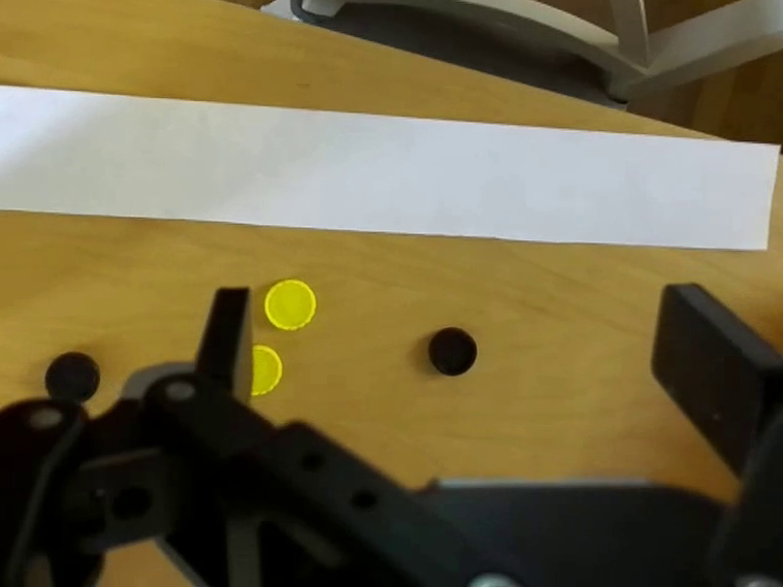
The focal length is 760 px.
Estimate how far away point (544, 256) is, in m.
0.510
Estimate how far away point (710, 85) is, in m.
1.272
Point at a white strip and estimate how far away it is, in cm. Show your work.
Location: (270, 164)
Edge pixels: (262, 224), (271, 107)
Size in pixels = sqrt((271 - 262)^2 + (224 - 107)^2) = 117 px
Physical size: about 7.3 cm
Depth = focal length * physical size / size in pixels = 760 * 7.3 / 117 = 47.4 cm
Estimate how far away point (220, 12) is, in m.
0.451
